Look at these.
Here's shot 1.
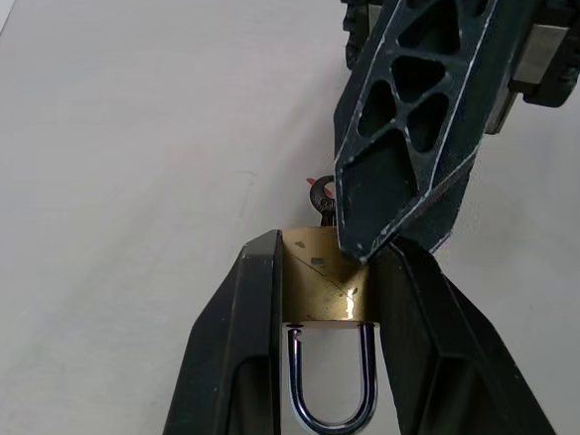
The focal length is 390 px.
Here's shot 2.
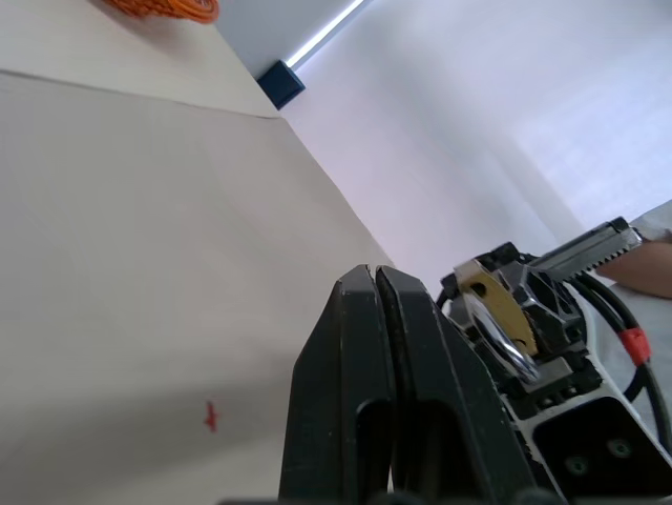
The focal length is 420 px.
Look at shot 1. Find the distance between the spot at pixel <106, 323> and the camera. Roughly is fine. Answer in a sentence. The camera is 17 cm from the spot at pixel <106, 323>.
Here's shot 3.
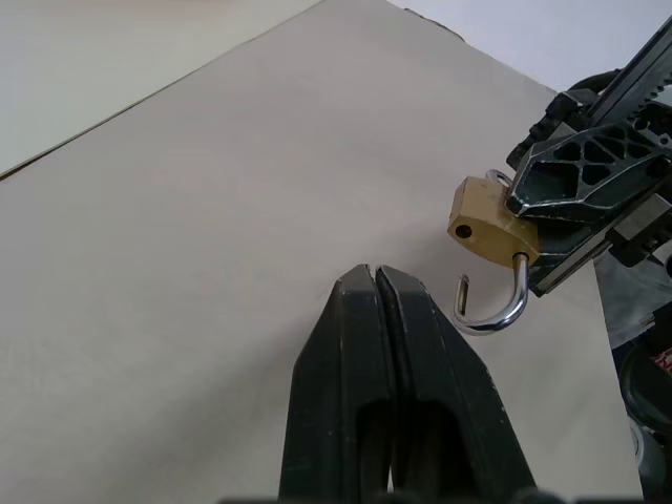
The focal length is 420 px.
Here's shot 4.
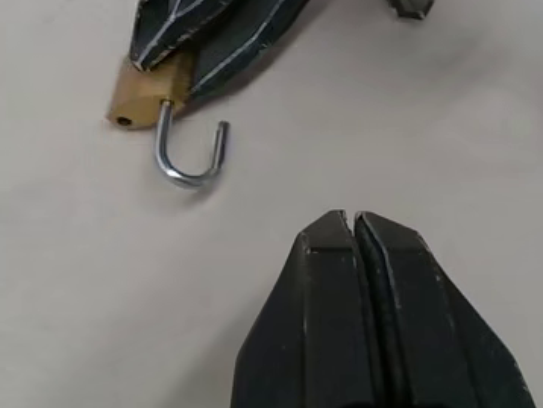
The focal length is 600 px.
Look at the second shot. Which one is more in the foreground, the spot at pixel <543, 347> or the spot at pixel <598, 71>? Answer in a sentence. The spot at pixel <543, 347> is the nearer one.
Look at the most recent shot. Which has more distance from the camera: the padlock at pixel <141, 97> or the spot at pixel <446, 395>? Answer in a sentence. The more distant is the padlock at pixel <141, 97>.
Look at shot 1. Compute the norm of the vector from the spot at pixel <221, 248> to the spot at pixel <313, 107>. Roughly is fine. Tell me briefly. Straight line: 10 cm.
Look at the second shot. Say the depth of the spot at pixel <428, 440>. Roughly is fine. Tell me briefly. Somewhere near 6 cm.
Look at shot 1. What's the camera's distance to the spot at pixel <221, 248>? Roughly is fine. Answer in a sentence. It's roughly 19 cm from the lens.
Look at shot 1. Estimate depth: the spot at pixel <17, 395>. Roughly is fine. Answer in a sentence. It's roughly 16 cm from the lens.
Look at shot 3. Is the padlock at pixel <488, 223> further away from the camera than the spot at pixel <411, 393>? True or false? true
